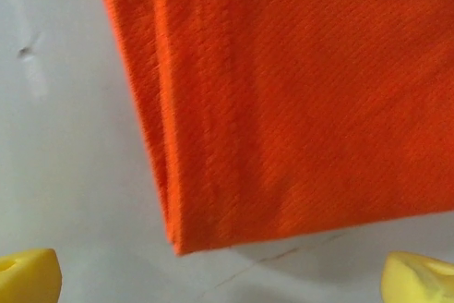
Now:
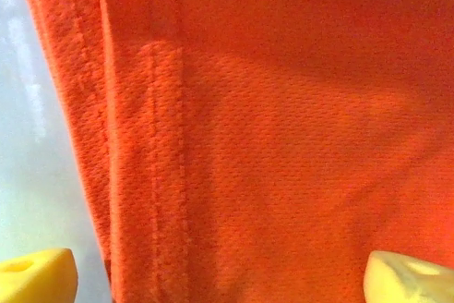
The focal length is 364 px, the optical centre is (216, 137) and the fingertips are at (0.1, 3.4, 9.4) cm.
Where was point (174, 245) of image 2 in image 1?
[223, 145]
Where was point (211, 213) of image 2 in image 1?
[256, 117]
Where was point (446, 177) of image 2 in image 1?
out of view
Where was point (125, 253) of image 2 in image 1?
[179, 153]
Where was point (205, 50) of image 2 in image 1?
out of view
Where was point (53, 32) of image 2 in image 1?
out of view
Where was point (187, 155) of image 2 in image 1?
[233, 62]
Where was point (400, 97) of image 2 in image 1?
[430, 2]
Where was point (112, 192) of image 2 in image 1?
[162, 100]
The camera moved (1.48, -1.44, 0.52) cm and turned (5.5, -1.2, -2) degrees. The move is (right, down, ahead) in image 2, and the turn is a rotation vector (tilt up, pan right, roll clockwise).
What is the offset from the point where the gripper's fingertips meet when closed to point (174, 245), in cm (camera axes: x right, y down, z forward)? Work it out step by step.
Match in image 1: (223, 145)
Lens distortion: small
Without the rotation = (223, 145) rotated by (-5.5, 1.2, 2) degrees = (230, 181)
Shift in y = 181 - 245 = -64 px
Pixels from centre = 181 - 137 = 44 px
Depth = (focal length * move down - pixels from centre * move ahead) / shift = (364 * (-1.44) - 44 * 0.52) / (-64) = (-524.16 - 22.88) / (-64) = -547.04 / (-64) = 8.5 cm
Right of the camera = (x - centre x) * depth / focal length = (174 - 216) * 8.5 / 364 = -1.0 cm
Down from the camera = (y - centre y) * depth / focal length = (245 - 137) * 8.5 / 364 = 2.5 cm
From the fingertips = (right, down, depth) - fingertips = (-1.0, 2.5, 8.5) - (0.1, 3.4, 9.4) = (-1.1, -0.9, -0.9) cm
Between the fingers? maybe
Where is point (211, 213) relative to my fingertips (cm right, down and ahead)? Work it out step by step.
Match in image 1: (256, 117)
Lens distortion: small
Without the rotation = (256, 117) rotated by (-5.5, 1.2, 2) degrees = (264, 154)
Shift in y = 154 - 213 = -59 px
Pixels from centre = 154 - 137 = 17 px
Depth = (focal length * move down - pixels from centre * move ahead) / shift = (364 * (-1.44) - 17 * 0.52) / (-59) = (-524.16 - 8.84) / (-59) = -533 / (-59) = 9.0 cm
Right of the camera = (x - centre x) * depth / focal length = (211 - 216) * 9.0 / 364 = -0.1 cm
Down from the camera = (y - centre y) * depth / focal length = (213 - 137) * 9.0 / 364 = 1.9 cm
From the fingertips = (right, down, depth) - fingertips = (-0.1, 1.9, 9.0) - (0.1, 3.4, 9.4) = (-0.2, -1.5, -0.4) cm
Between the fingers? maybe
